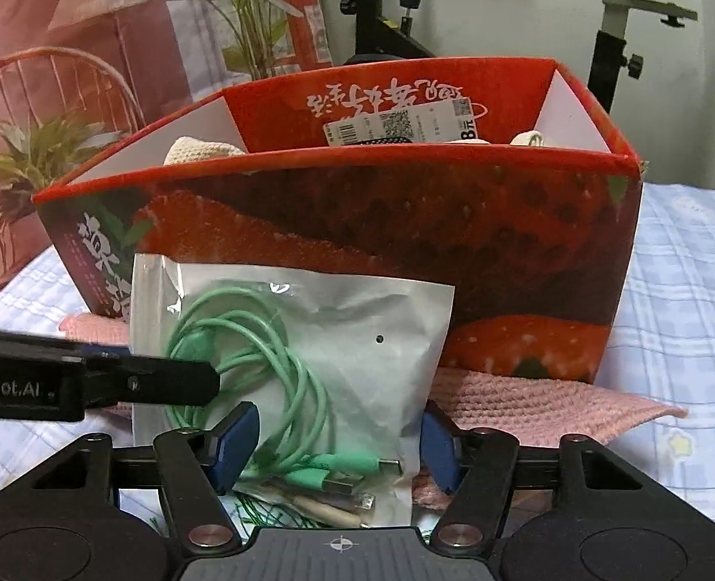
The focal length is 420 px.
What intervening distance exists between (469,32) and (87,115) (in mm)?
1120

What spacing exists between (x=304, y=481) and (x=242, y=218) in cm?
10.3

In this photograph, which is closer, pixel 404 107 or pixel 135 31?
pixel 404 107

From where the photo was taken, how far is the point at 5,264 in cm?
52.0

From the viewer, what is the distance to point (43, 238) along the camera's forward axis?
56.8cm

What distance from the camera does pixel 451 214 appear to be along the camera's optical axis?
0.133 metres

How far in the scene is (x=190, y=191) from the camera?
0.541 feet

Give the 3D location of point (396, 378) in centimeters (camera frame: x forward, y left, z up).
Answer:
(13.5, -1.3, -2.8)

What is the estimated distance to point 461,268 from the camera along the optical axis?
145 mm

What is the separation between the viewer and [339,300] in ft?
0.503

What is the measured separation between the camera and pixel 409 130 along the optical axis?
13.97 inches

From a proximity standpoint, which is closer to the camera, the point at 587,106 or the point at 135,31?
the point at 587,106

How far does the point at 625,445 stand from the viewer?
0.165m

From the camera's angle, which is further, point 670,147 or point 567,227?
point 670,147

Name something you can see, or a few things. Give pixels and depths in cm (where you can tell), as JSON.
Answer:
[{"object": "coiled green cable", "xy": [294, 358]}, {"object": "red strawberry-print box", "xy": [499, 233], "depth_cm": 13.2}, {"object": "pink knitted cloth", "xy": [538, 403], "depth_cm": 15.0}]

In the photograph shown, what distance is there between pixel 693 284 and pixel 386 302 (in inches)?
10.23

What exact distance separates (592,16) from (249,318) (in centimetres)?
135.3

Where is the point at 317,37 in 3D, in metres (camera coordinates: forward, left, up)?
(0.961, 0.097, 0.662)
